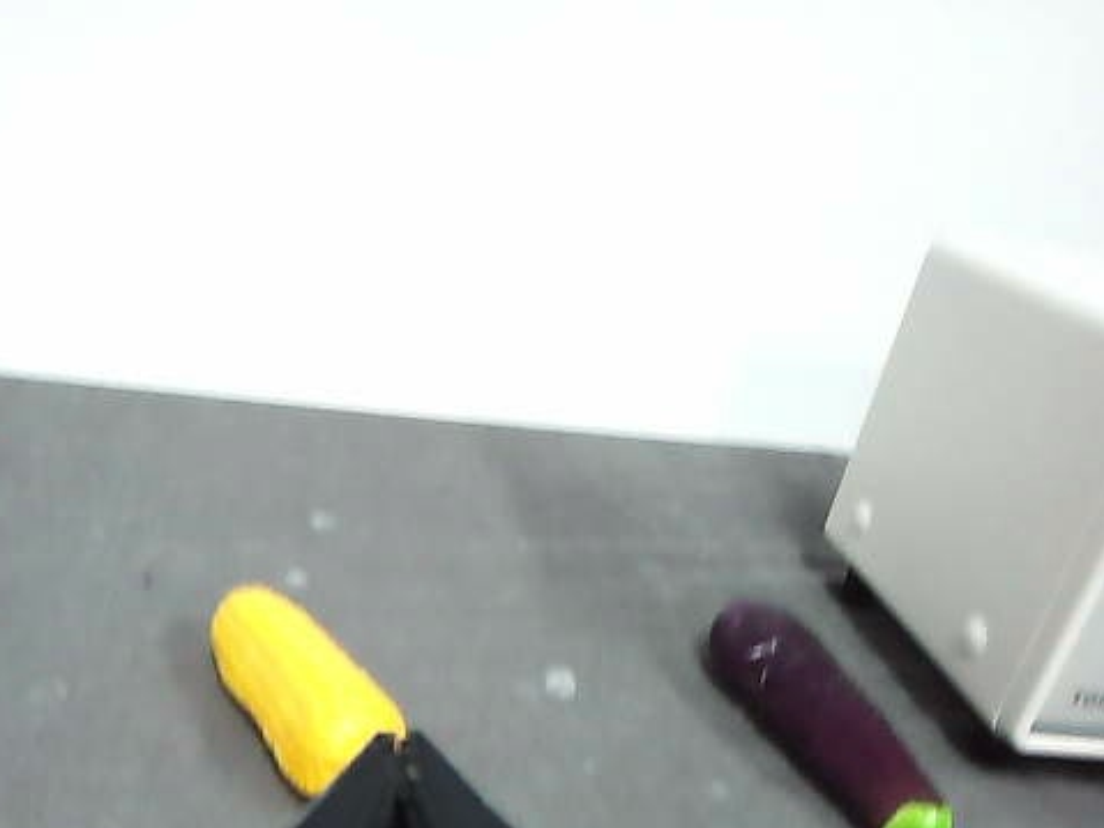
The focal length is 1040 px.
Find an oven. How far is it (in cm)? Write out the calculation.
Position in the image: (1003, 556)
Edge pixels: (971, 264), (971, 706)
Apparent span = 706 − 264 = 442 px
Physical span ≈ 21.4 cm
Depth = focal length × physical span ÷ apparent span = 1040 × 21.4 ÷ 442 = 50.4 cm
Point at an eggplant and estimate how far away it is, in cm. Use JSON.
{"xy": [823, 734], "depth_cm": 44.8}
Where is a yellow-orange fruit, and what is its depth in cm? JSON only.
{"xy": [300, 683], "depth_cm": 40.6}
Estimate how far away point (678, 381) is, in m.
0.80
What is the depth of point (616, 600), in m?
0.57
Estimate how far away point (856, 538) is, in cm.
59.0
